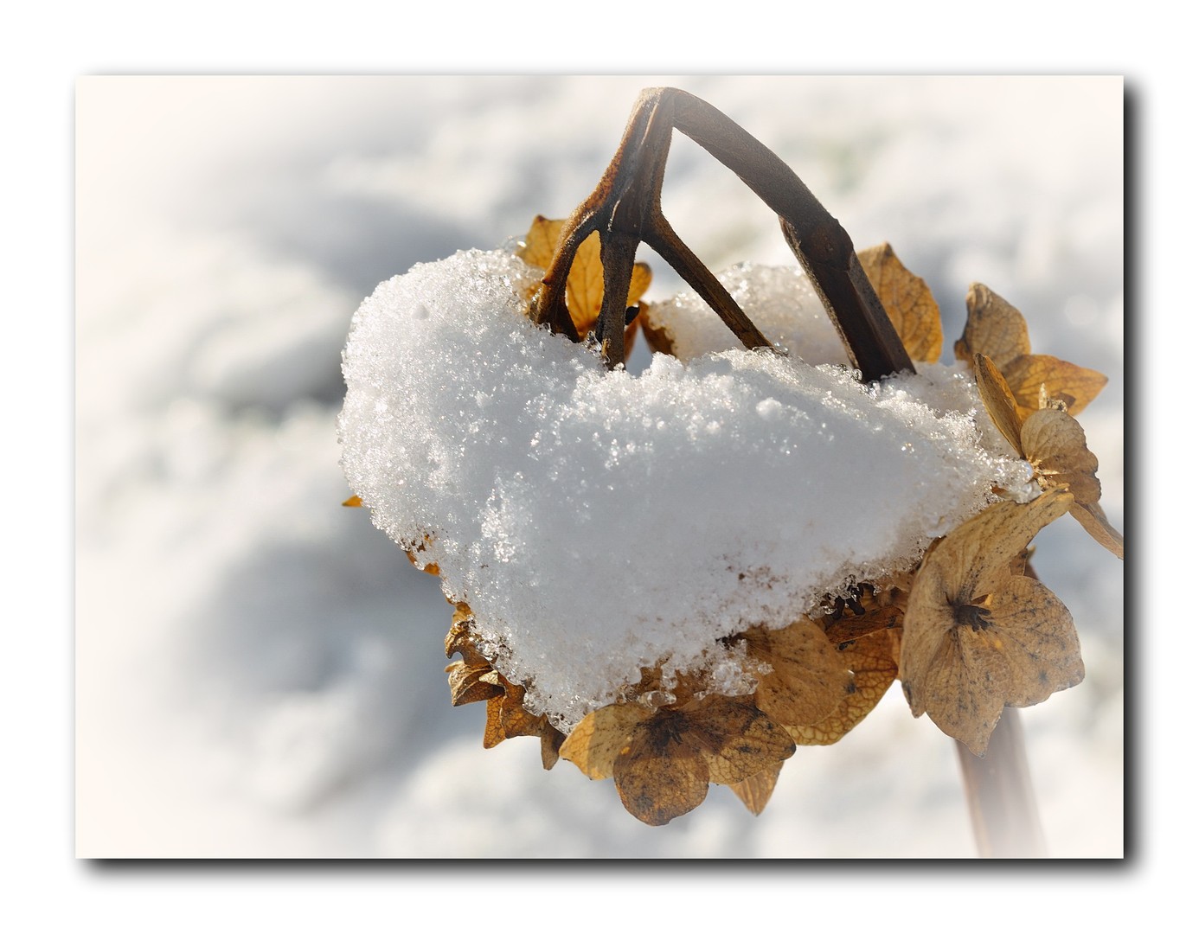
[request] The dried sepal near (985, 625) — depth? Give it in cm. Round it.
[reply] Depth: 16 centimeters.
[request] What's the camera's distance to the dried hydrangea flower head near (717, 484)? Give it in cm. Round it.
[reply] I'd estimate 15 centimeters.
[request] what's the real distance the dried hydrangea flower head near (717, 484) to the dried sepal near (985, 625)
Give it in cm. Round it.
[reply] About 4 centimeters apart.
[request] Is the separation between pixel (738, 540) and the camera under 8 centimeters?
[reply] No.
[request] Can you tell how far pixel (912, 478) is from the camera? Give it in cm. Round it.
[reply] Somewhere near 15 centimeters.
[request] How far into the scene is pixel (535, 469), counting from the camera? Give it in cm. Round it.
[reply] 15 centimeters, roughly.
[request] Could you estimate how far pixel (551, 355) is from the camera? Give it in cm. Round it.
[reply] I'd say 16 centimeters.
